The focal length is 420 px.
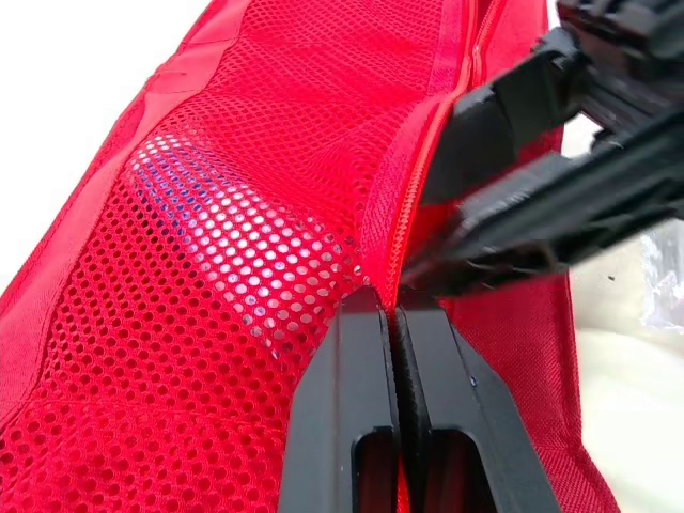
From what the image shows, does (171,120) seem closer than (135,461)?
No

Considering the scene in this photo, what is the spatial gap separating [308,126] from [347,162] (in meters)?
0.030

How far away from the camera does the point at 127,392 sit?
10.7cm

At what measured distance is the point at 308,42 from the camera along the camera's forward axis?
0.608 ft

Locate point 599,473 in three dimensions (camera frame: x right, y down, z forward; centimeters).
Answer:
(7.0, 6.0, 11.4)

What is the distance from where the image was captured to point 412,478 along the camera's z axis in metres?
0.063

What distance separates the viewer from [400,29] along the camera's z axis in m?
0.182

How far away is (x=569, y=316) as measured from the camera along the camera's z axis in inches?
5.36

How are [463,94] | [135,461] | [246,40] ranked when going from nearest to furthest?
[135,461], [463,94], [246,40]

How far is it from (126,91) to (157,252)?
0.393 ft

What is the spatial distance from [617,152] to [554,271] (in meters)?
0.031

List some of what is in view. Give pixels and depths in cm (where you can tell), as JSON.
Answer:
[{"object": "zip", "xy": [412, 182], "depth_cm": 9.9}, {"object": "mesh", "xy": [215, 246]}]

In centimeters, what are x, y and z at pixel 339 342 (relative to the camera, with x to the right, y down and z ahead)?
(-0.1, 1.4, 7.1)

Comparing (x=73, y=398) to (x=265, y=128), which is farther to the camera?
(x=265, y=128)

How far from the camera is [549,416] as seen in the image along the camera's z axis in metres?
0.119

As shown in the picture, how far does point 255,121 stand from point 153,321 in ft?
0.280

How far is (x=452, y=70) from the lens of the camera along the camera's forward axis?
160 millimetres

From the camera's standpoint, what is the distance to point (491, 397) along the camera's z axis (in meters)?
0.062
